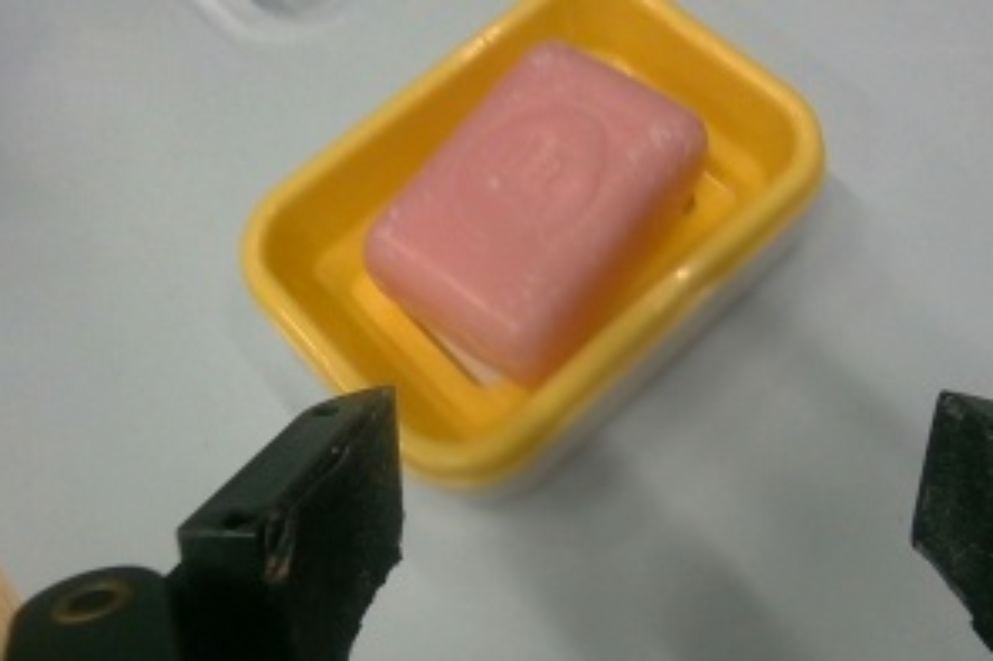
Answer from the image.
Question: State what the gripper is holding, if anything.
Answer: The gripper doesn't appear to be holding anything; its jaws are open with nothing between them.

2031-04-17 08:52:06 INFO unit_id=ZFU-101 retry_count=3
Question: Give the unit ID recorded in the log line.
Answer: ZFU-101

Question: Roughly how long would you say the pink soap bar near (538, 202) is in mm? Tell me briefly.
Answer: Somewhere around 78 mm.

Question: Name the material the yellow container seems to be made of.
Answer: Glossy plastic, it seems

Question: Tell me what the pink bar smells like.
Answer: I can't tell its scent from a photo.

